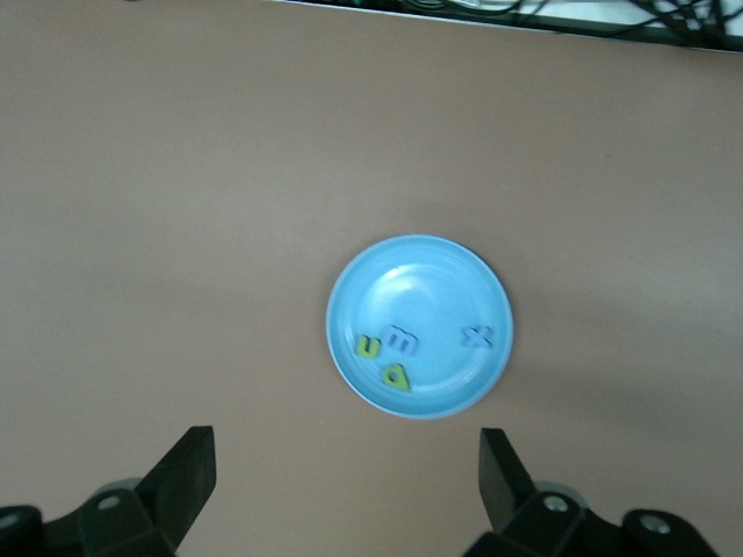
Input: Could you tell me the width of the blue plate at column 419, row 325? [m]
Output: roughly 0.201 m
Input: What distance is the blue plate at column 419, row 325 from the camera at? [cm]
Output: Its depth is about 50.7 cm.
